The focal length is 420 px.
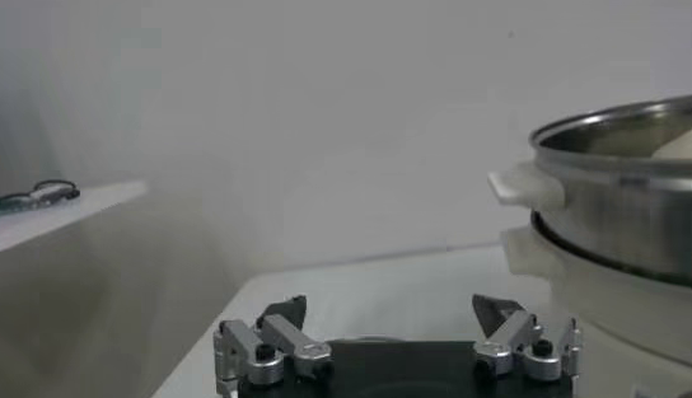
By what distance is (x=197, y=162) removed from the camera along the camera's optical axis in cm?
73.2

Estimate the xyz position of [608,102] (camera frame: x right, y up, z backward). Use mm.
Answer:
(392, 144, -607)

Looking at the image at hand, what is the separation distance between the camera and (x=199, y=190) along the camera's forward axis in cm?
74.5

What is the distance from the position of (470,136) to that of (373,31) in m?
0.218

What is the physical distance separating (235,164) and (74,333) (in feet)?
1.712

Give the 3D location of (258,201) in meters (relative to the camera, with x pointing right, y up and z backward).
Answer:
(-0.150, -0.005, -0.734)

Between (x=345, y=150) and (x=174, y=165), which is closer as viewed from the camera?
(x=345, y=150)

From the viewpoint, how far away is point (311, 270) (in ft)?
2.395

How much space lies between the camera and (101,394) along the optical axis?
2.983 feet

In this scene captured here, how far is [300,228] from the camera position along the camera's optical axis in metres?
0.735

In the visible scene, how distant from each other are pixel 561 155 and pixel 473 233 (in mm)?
429

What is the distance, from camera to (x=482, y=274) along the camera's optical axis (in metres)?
0.592

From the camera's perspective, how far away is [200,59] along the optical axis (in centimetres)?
68.5

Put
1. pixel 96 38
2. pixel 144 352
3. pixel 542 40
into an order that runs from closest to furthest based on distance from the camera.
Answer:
pixel 542 40 < pixel 96 38 < pixel 144 352

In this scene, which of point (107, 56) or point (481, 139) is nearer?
point (481, 139)

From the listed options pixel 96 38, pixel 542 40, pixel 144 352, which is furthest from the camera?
pixel 144 352

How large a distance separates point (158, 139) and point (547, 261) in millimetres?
652

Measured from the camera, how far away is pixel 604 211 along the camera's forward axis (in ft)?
0.827

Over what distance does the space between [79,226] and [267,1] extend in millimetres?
541

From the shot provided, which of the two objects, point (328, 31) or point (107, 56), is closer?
point (328, 31)

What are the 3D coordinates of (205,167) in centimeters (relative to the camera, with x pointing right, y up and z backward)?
(-24.0, 5.4, -73.3)

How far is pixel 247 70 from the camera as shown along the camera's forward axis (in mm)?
678

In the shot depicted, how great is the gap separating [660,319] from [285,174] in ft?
1.863
